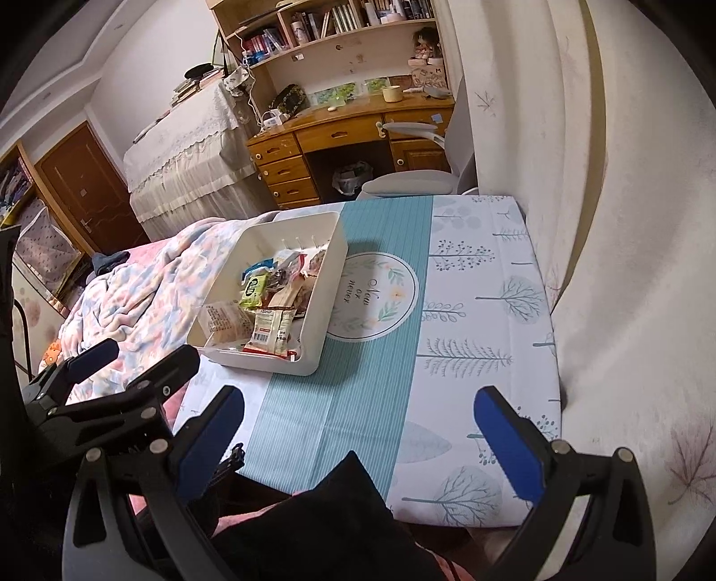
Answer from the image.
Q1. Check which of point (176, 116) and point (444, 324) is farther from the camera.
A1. Between point (176, 116) and point (444, 324), the more distant from the lens is point (176, 116).

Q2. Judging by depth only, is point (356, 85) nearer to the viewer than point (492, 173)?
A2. no

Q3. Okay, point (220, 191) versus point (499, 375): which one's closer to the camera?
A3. For point (220, 191) versus point (499, 375), closer to the camera is point (499, 375).

